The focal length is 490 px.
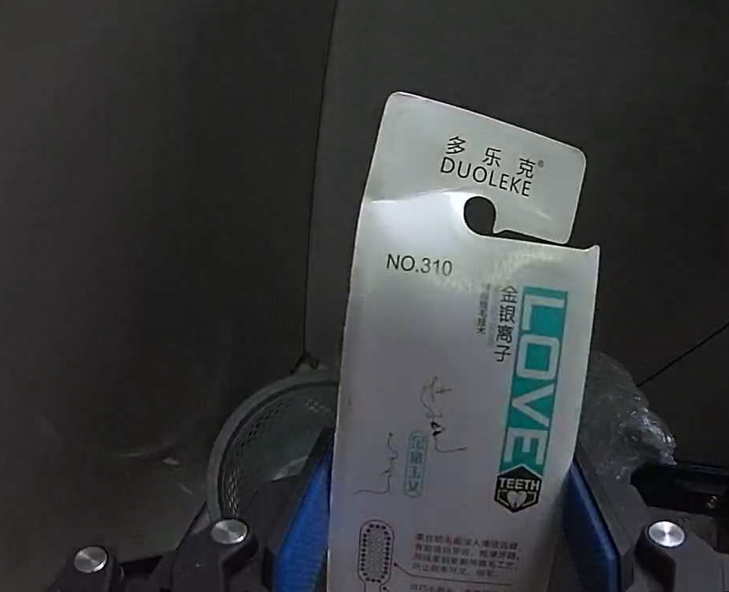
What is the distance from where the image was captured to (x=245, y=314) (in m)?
0.43

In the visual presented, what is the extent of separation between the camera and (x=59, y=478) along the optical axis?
241 mm

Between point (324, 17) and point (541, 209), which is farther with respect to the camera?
point (324, 17)

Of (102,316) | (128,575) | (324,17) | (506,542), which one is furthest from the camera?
(324,17)

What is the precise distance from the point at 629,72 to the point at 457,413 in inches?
8.03

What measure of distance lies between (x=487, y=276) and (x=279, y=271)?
14.23 inches

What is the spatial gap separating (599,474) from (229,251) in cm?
29.5

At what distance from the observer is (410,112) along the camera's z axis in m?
0.10

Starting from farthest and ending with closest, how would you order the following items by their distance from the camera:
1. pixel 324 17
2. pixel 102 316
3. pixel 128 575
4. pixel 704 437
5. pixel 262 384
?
pixel 262 384 > pixel 704 437 > pixel 324 17 > pixel 102 316 > pixel 128 575

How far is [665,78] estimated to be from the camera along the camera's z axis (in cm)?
18.9

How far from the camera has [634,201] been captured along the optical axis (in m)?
0.25

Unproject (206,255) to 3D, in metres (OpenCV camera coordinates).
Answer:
(-0.104, -0.026, 0.306)

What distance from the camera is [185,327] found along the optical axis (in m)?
0.33

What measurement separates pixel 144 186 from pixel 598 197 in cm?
25.3

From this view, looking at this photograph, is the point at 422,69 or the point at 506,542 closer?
the point at 506,542

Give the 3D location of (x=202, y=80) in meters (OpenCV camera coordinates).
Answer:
(-0.079, -0.099, 0.202)

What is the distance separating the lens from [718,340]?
0.29m

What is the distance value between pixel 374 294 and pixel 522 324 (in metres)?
0.03

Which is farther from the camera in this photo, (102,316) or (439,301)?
(102,316)

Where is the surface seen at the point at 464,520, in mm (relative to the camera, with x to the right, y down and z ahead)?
(20, 48, 95)

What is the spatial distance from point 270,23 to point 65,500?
0.31 meters

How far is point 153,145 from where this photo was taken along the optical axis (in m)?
0.20

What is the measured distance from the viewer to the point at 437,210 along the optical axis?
0.328ft
